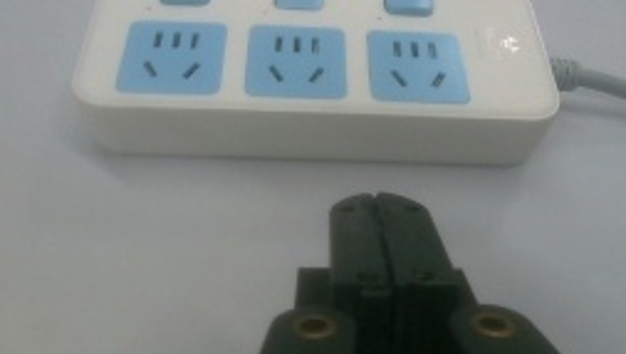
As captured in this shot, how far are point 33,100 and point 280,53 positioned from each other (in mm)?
101

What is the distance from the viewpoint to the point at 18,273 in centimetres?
17.4

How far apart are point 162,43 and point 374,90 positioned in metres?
0.076

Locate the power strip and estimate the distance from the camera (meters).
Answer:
(315,68), 0.188 meters

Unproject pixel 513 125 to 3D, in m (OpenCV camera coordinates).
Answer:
(0.069, -0.018, 0.184)

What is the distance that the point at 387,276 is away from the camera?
81 mm

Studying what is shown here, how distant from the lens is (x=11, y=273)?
174mm

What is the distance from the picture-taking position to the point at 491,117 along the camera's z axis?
0.182 m

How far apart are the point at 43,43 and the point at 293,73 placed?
0.117m

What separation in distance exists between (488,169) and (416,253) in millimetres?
131

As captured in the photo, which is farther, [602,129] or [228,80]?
[602,129]

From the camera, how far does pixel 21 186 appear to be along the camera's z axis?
0.628 feet

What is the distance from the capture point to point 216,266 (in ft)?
0.586

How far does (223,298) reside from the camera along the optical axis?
0.566ft

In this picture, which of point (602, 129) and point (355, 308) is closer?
point (355, 308)

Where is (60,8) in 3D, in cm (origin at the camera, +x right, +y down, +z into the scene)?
(-11.1, -7.4, 24.1)

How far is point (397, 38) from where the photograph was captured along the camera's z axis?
19.8 centimetres

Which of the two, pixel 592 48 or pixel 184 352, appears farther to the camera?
pixel 592 48
